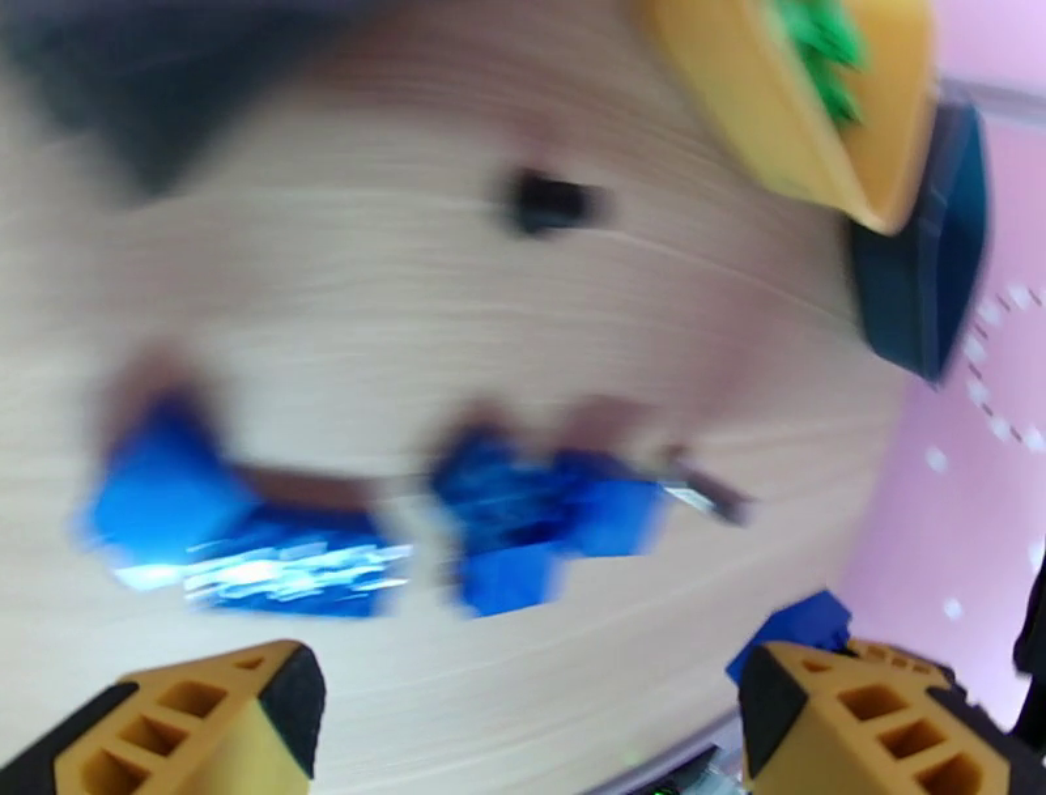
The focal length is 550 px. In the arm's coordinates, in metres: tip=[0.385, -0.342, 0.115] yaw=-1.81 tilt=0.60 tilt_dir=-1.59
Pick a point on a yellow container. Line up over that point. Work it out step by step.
Yellow container: at (731, 47)
Going straight down, the gripper lands at: (355, 465)
Gap right in the image ≈ 0.111 m
Gap up in the image ≈ 0.139 m
Image right, in the arm's axes = (cos(yaw), sin(yaw)) = (cos(-1.81), sin(-1.81)) = (-0.237, -0.972)
Image up, in the arm's axes = (-sin(yaw), cos(yaw)) = (0.972, -0.237)
Move = gap right × image right + gap up × image up = 0.111 × (-0.237, -0.972) + 0.139 × (0.972, -0.237) = (0.109, -0.141) m
Goal = tip + move = (0.385, -0.342) + (0.109, -0.141) = (0.494, -0.483) m
Length of the move = √(0.109² + (-0.141)²) = 0.178 m
Lined up already (within 0.02 m)? 0.178 ≥ 0.02, so no
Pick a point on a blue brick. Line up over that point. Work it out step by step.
Blue brick: at (615, 509)
Going straight down, the gripper lands at: (355, 465)
Gap right in the image ≈ 0.083 m
Gap up in the image ≈ -0.026 m
Image right, in the arm's axes = (cos(yaw), sin(yaw)) = (cos(-1.81), sin(-1.81)) = (-0.237, -0.972)
Image up, in the arm's axes = (-sin(yaw), cos(yaw)) = (0.972, -0.237)
Move = gap right × image right + gap up × image up = 0.083 × (-0.237, -0.972) + (-0.026) × (0.972, -0.237) = (-0.045, -0.075) m
Goal = tip + move = (0.385, -0.342) + (-0.045, -0.075) = (0.340, -0.417) m
Length of the move = √((-0.045)² + (-0.075)²) = 0.087 m
Lined up already (within 0.02 m)? 0.087 ≥ 0.02, so no
